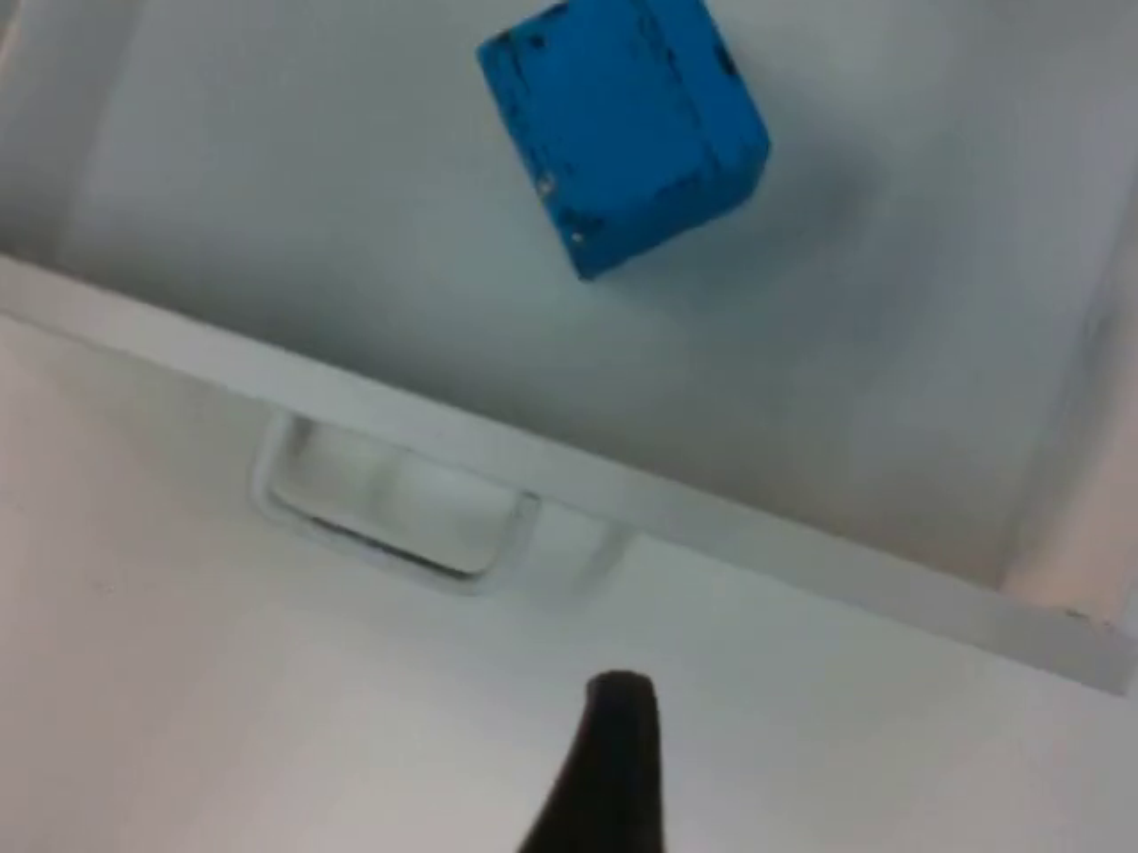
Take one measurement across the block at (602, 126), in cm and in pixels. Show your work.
Actual size ~ 5.0 cm
Endpoints: (525, 166), (733, 61)
Apparent size = sqrt((733 - 525)**2 + (166 - 61)**2) = 233 px
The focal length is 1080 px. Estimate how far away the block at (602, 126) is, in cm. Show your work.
Distance from the camera = focal length * actual size / apparent size = 1080 * 5.0 / 233 = 23.2 cm
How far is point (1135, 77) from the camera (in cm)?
29.8
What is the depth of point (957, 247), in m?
0.291
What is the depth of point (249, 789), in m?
0.270
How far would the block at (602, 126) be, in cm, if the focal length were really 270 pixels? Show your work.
Distance from the camera = focal length * actual size / apparent size = 270 * 5.0 / 233 = 5.8 cm
